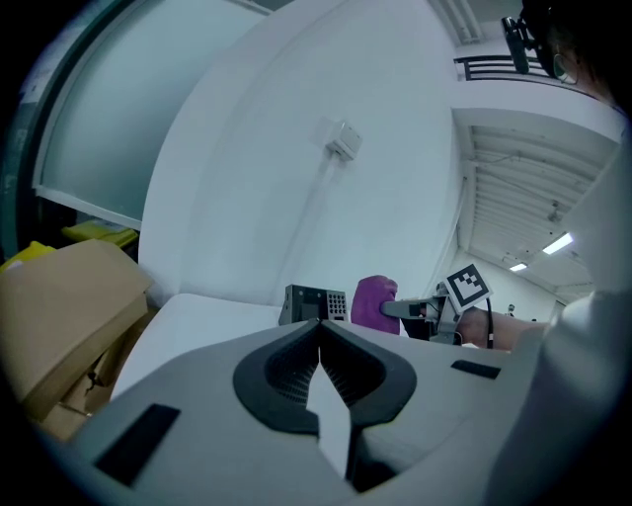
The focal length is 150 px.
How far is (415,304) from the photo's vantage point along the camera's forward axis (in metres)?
0.225

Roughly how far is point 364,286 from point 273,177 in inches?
12.53

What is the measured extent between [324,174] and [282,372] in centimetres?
42.5

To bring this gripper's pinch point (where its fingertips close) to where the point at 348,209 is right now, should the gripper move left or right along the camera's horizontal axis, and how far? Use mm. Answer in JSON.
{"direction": "right", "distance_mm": 94}

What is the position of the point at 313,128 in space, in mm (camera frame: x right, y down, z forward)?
(-8, -314, 319)

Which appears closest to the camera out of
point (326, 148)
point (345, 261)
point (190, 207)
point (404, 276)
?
point (190, 207)

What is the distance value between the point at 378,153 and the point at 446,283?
47.8 cm

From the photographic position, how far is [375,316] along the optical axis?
0.898ft

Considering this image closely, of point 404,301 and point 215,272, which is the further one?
point 215,272

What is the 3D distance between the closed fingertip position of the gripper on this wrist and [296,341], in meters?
0.041

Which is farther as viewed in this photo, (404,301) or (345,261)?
(345,261)

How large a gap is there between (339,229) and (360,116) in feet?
1.252

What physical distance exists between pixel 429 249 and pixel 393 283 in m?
1.186

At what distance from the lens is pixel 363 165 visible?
0.441 m

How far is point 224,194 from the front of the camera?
27.1 centimetres

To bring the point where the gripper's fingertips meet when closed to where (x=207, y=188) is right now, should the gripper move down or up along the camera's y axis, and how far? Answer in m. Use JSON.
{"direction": "up", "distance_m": 0.179}

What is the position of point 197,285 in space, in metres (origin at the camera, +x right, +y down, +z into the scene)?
(-0.279, 0.079, 0.289)

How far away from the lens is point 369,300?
28.7 cm

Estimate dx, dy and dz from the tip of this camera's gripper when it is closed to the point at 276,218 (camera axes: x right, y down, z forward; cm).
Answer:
(-10.7, -13.4, 24.9)

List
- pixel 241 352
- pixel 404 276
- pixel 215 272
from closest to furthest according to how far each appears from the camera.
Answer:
1. pixel 241 352
2. pixel 215 272
3. pixel 404 276

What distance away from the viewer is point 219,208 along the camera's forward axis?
274mm

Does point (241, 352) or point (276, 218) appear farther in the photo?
point (276, 218)

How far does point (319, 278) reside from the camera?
19.67 inches

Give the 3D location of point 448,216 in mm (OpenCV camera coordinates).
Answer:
(1461, -383, 1312)

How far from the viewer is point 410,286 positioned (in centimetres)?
112.9

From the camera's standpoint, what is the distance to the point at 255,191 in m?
0.307

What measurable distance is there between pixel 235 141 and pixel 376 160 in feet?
1.475
